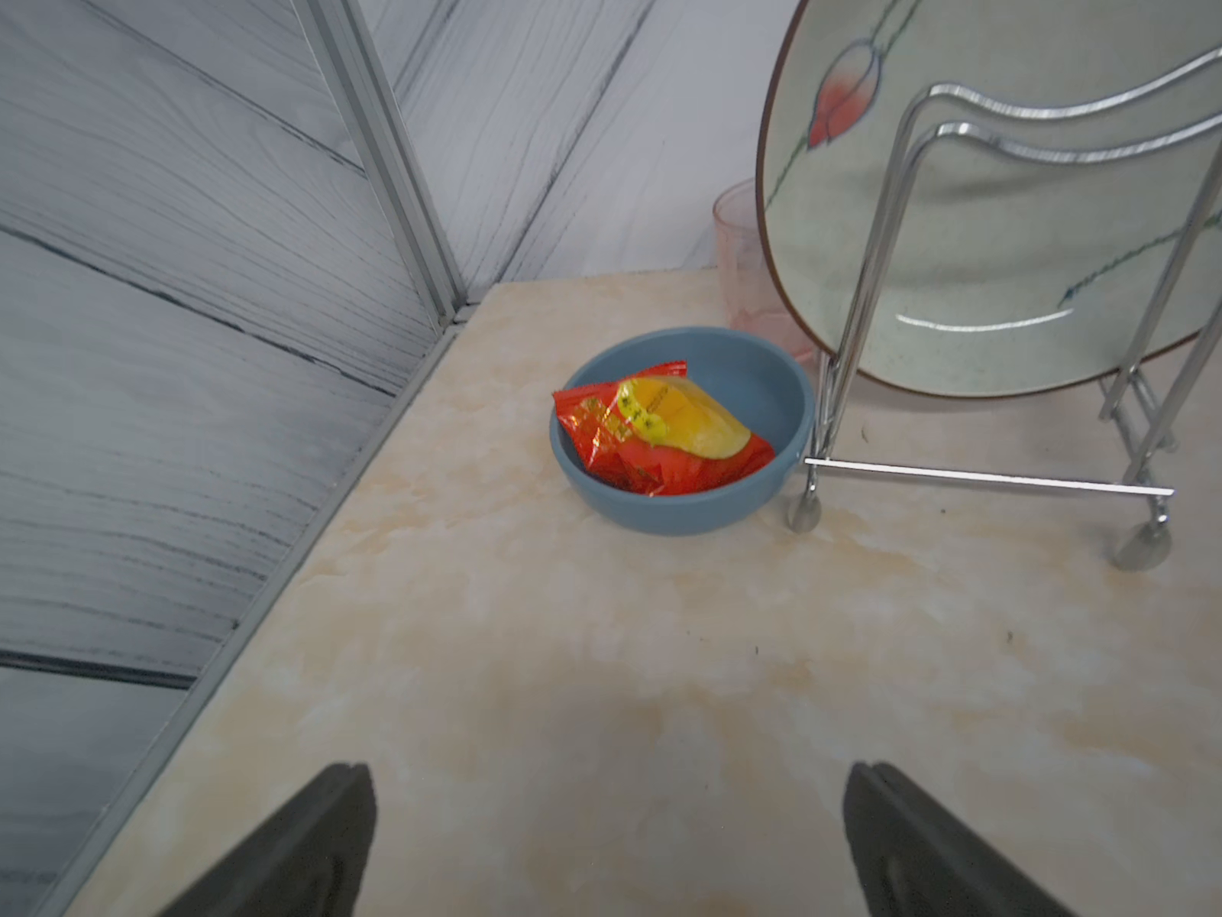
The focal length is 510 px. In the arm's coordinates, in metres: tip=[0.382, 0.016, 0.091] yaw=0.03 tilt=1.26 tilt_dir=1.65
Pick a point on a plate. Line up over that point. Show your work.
Plate: at (1030, 250)
Spot straight below the gripper: (640, 875)
Offset right in the picture: about 0.153 m
Offset up in the picture: about 0.145 m
Picture right, in the arm's axes = (cos(yaw), sin(yaw)) = (cos(0.03), sin(0.03)) = (1.000, 0.030)
Picture up, in the arm's axes = (-sin(yaw), cos(yaw)) = (-0.030, 1.000)
Move = offset right * picture right + offset up * picture up = 0.153 * (1.000, 0.030) + 0.145 * (-0.030, 1.000) = (0.149, 0.150) m
Goal = tip + move = (0.382, 0.016) + (0.149, 0.150) = (0.531, 0.166) m
Length of the move = sqrt(0.149^2 + 0.150^2) = 0.211 m
Already lined up (within 0.02 m)? 0.211 >= 0.02, so no
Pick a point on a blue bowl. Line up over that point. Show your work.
Blue bowl: at (755, 380)
Spot straight below the gripper: (640, 875)
Offset right in the picture: about 0.071 m
Offset up in the picture: about 0.175 m
Picture right, in the arm's axes = (cos(yaw), sin(yaw)) = (cos(0.03), sin(0.03)) = (1.000, 0.030)
Picture up, in the arm's axes = (-sin(yaw), cos(yaw)) = (-0.030, 1.000)
Move = offset right * picture right + offset up * picture up = 0.071 * (1.000, 0.030) + 0.175 * (-0.030, 1.000) = (0.066, 0.177) m
Goal = tip + move = (0.382, 0.016) + (0.066, 0.177) = (0.448, 0.193) m
Length of the move = sqrt(0.066^2 + 0.177^2) = 0.189 m
Already lined up (within 0.02 m)? 0.189 >= 0.02, so no
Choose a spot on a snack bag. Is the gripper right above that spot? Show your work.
Snack bag: at (659, 441)
Spot straight below the gripper: (640, 875)
Offset right in the picture: about 0.022 m
Offset up in the picture: about 0.132 m
Picture right, in the arm's axes = (cos(yaw), sin(yaw)) = (cos(0.03), sin(0.03)) = (1.000, 0.030)
Picture up, in the arm's axes = (-sin(yaw), cos(yaw)) = (-0.030, 1.000)
Move = offset right * picture right + offset up * picture up = 0.022 * (1.000, 0.030) + 0.132 * (-0.030, 1.000) = (0.018, 0.133) m
Goal = tip + move = (0.382, 0.016) + (0.018, 0.133) = (0.400, 0.149) m
Length of the move = sqrt(0.018^2 + 0.133^2) = 0.134 m
Lined up (within 0.02 m)? 0.134 >= 0.02, so no
